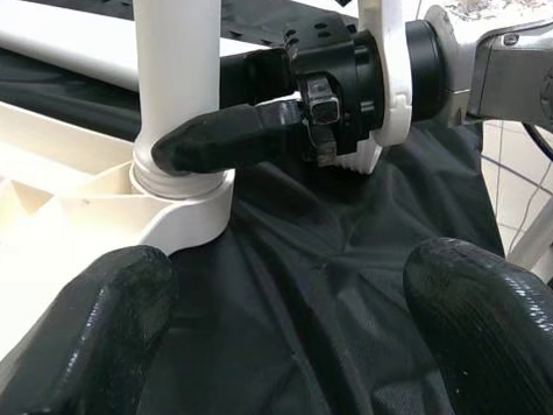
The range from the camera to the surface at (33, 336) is 63 millimetres.
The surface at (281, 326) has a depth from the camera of 208 millimetres.
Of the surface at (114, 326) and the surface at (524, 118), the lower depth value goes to the surface at (114, 326).
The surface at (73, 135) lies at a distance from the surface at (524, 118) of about 226 millimetres.
